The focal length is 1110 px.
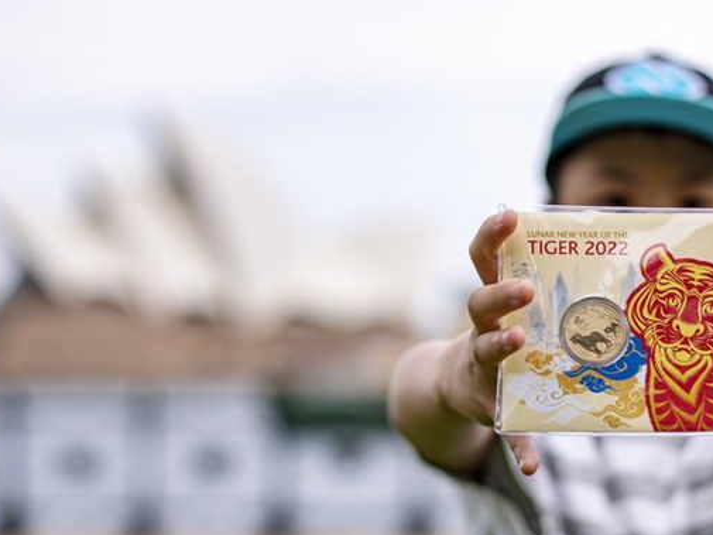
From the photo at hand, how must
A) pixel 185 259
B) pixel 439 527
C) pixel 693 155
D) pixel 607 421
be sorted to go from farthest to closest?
pixel 185 259, pixel 439 527, pixel 693 155, pixel 607 421

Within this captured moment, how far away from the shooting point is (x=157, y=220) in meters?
31.6

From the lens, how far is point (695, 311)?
104cm

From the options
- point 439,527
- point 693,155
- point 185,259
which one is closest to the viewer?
point 693,155

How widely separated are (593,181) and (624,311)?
32 centimetres

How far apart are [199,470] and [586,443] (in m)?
7.69

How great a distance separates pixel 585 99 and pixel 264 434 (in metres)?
8.45

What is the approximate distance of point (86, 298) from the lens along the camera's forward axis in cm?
3268

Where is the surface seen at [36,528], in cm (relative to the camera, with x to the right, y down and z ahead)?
(-227, 185, 799)

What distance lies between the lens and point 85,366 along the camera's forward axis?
33.8 meters

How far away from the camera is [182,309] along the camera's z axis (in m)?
33.9

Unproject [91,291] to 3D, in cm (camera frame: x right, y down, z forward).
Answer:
(-761, 70, 3246)

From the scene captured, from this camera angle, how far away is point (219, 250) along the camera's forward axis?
3221 centimetres

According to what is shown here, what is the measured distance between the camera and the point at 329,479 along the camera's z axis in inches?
365

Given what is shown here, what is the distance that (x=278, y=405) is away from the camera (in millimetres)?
16124

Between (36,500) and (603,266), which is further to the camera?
(36,500)

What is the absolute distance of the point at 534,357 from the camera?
1.02 m

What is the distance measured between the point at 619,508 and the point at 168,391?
7.90 meters

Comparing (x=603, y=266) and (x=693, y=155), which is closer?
(x=603, y=266)

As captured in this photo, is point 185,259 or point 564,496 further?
point 185,259

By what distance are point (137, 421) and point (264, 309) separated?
25.8 m

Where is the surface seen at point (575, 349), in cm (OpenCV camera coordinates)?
(20, 8, 102)

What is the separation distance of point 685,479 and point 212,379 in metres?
33.3
